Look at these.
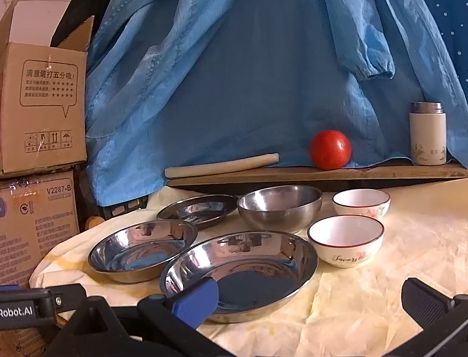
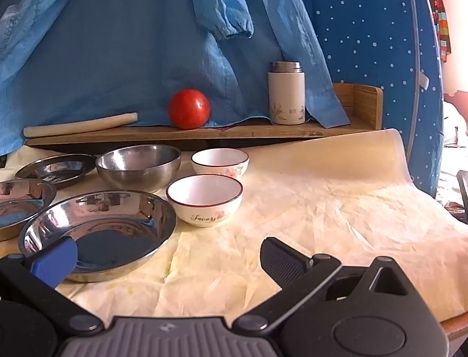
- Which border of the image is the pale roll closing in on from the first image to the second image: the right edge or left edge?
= left edge
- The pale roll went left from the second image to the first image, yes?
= no
